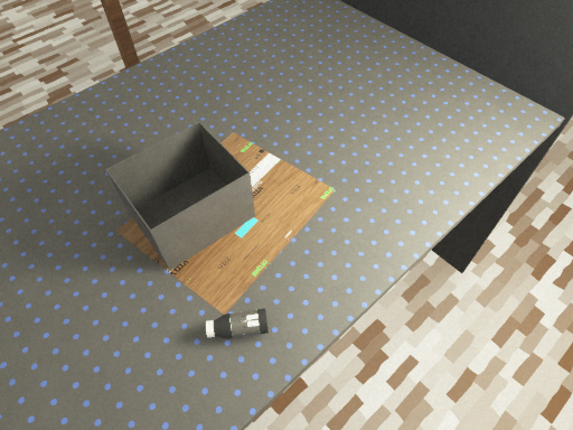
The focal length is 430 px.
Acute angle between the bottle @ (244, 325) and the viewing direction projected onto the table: 82 deg
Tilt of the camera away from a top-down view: 35 deg
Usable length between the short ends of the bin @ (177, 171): 8 inches
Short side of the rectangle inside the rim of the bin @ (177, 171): 7 inches
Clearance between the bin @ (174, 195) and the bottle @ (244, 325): 6 inches
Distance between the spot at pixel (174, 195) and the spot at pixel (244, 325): 15 inches
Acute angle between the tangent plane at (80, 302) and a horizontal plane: 0 deg
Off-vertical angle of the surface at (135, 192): 0 deg
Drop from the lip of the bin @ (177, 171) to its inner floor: 6 inches
